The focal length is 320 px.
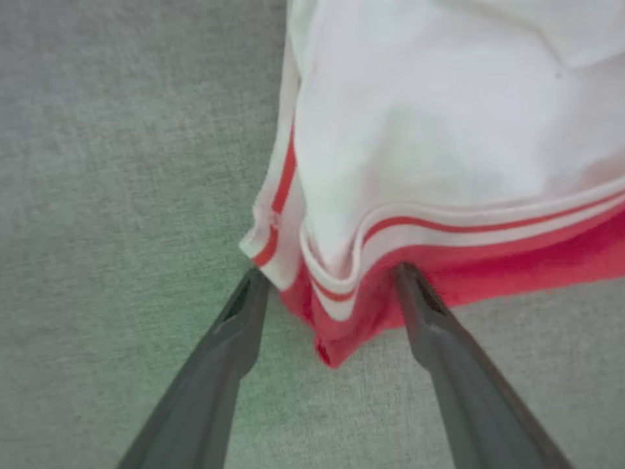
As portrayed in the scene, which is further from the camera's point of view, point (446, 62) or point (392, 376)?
point (392, 376)

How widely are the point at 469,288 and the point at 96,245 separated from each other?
0.402 feet

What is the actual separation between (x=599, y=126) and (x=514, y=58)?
0.119 ft

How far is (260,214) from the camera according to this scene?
9.9 cm

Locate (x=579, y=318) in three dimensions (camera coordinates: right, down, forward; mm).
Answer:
(96, 31, 106)

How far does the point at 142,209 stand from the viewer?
103 millimetres

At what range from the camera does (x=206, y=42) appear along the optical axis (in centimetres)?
9.6

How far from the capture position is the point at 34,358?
11.2 centimetres

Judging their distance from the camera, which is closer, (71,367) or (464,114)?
(464,114)

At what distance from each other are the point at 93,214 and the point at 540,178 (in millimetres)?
141

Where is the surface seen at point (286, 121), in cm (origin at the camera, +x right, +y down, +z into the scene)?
(-0.8, -3.4, 9.3)

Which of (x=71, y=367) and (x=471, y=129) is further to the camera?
(x=71, y=367)

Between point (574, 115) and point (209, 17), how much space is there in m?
0.118

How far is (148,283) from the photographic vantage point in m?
0.106

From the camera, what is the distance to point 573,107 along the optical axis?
9.0cm

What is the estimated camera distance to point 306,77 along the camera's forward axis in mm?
87

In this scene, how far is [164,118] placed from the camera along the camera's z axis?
99 mm

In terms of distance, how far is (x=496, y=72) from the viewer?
0.088 m

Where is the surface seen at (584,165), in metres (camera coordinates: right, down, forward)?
(0.086, -0.022, 0.092)

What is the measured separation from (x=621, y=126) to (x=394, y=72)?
0.077 m

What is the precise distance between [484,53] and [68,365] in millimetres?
167
